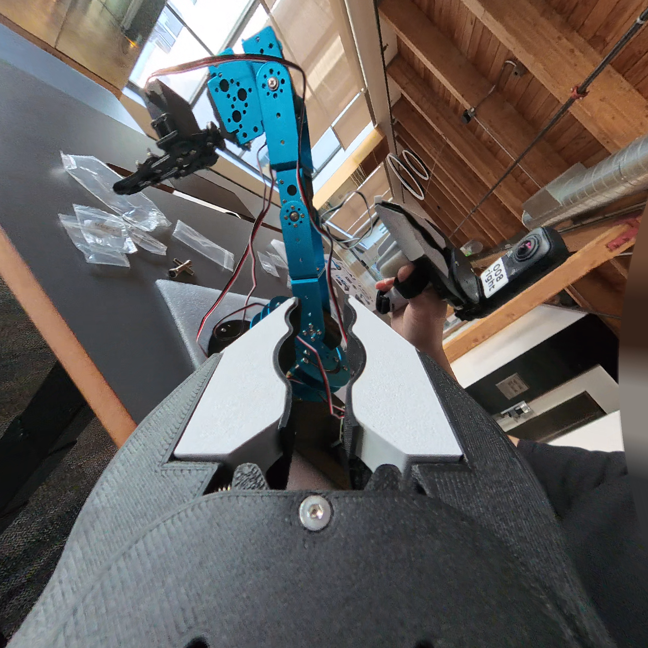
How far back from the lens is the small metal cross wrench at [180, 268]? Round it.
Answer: around 33 cm
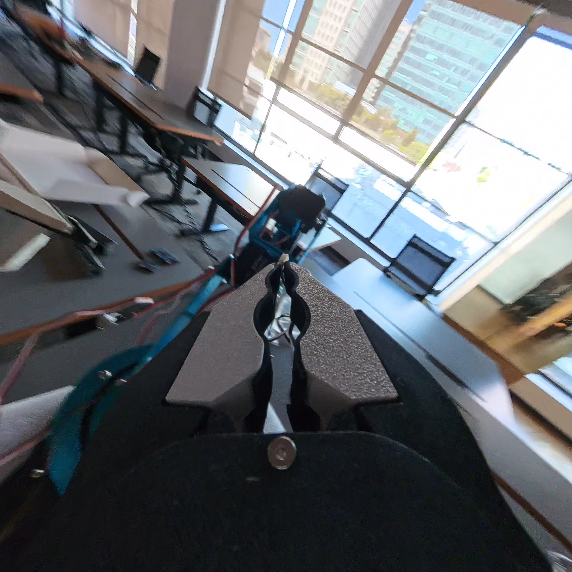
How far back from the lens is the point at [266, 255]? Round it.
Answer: around 22 cm
